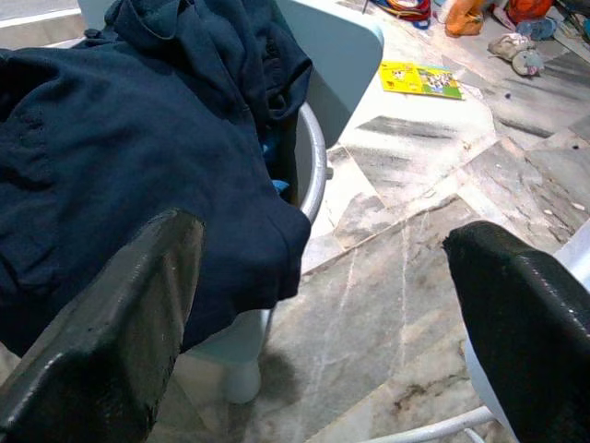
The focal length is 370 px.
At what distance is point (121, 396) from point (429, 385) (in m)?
0.86

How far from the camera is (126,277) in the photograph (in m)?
0.07

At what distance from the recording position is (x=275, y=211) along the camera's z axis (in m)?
0.30

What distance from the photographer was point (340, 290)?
0.87m

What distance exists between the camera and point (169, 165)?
0.26m

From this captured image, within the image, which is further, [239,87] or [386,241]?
[386,241]

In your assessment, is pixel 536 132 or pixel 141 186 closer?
pixel 141 186

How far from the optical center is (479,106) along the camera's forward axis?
4.241ft

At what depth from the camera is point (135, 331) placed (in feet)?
0.20

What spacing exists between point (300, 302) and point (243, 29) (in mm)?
626

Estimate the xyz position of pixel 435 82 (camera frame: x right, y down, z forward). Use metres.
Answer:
(0.503, -0.494, 1.321)

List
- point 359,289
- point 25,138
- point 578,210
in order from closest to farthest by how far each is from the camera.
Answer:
point 25,138, point 359,289, point 578,210

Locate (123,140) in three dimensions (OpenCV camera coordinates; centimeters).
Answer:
(-11.8, -5.5, 25.4)

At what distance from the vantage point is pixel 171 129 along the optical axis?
0.905 feet

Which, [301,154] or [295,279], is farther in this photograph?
[301,154]

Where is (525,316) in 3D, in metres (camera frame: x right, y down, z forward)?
(0.043, 0.018, 0.068)

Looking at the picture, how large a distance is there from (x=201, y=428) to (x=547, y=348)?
2.494 ft

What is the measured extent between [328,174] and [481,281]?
28.0 cm

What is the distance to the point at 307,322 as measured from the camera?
82.1 cm

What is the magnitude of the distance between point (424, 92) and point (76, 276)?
130.3cm

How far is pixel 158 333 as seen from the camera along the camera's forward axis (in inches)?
2.83

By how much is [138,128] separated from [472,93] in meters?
1.35

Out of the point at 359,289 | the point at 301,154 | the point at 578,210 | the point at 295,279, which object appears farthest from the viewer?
the point at 578,210
